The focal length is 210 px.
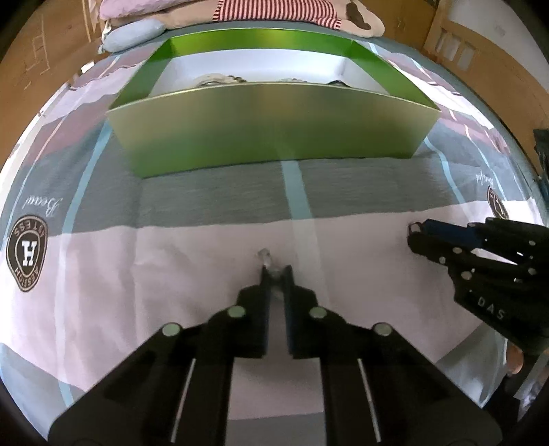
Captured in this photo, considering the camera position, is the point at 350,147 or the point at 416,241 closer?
the point at 416,241

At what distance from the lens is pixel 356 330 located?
0.071m

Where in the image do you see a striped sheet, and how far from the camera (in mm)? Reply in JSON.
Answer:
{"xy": [171, 274], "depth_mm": 120}

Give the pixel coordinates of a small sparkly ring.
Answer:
(264,257)

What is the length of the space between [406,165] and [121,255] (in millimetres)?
270

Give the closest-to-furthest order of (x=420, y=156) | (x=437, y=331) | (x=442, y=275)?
(x=437, y=331) < (x=442, y=275) < (x=420, y=156)

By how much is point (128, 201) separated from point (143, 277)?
0.217 feet

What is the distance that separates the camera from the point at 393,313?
0.118 meters

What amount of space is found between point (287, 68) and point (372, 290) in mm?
310

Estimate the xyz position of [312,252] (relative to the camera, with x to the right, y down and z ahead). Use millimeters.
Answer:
(25, 22, 137)

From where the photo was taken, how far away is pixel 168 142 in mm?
129

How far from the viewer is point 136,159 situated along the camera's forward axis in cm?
13.3

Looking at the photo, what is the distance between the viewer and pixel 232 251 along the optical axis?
132mm

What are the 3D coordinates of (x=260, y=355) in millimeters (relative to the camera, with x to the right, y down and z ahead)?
(-5, 49, 65)

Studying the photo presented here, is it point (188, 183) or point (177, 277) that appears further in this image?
point (188, 183)

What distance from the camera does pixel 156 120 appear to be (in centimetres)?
10.9

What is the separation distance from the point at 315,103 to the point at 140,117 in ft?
0.376

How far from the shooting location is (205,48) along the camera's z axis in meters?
0.210

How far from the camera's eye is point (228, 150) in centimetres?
15.0

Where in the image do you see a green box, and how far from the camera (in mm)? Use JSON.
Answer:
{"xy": [275, 123], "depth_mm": 135}
